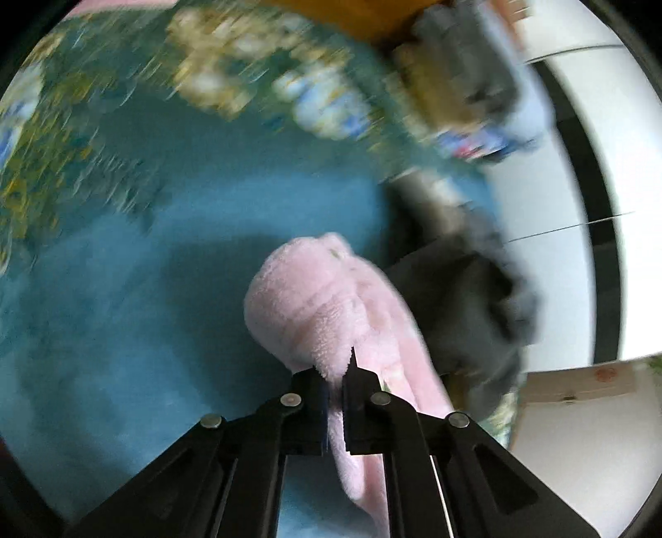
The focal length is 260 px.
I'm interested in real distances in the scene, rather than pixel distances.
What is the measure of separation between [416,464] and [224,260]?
9.06 inches

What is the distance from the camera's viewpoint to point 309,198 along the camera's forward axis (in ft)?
1.029

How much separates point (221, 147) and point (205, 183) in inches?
2.13

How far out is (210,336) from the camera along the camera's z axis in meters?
0.211

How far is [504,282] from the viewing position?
11.08 inches

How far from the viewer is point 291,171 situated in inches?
11.80

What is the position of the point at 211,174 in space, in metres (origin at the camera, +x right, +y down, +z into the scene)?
(-0.124, -0.118, 0.228)

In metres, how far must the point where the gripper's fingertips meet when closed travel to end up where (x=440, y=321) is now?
0.218

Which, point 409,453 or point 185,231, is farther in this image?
point 185,231

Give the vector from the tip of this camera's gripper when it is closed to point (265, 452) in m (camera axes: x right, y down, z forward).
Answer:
(-0.017, 0.009, -0.076)

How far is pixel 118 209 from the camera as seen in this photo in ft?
0.528

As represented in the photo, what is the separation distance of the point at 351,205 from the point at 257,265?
18.3cm

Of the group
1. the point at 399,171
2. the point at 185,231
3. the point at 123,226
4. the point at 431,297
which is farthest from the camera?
the point at 399,171

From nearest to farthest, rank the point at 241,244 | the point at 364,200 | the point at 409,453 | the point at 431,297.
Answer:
the point at 409,453 < the point at 241,244 < the point at 431,297 < the point at 364,200

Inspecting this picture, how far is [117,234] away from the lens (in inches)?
6.31

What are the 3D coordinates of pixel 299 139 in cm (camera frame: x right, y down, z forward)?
(-4.3, -20.8, 31.4)

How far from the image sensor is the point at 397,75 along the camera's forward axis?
0.604m

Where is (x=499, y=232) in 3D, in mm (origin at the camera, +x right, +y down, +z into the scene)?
(298, -95, 367)

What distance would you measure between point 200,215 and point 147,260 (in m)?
0.068

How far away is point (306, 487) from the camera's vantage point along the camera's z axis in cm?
24.5

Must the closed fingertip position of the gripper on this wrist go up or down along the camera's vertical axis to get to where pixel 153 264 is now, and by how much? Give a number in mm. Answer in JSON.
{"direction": "up", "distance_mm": 54}

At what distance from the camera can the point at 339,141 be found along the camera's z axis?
1.216ft

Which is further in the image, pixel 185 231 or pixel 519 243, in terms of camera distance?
pixel 519 243

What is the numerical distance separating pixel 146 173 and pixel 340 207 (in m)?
0.256

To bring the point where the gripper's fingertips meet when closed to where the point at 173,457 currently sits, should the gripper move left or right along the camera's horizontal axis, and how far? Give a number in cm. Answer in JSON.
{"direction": "left", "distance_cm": 4.3}

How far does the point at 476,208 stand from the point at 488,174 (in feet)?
4.075

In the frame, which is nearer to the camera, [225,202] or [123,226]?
[123,226]
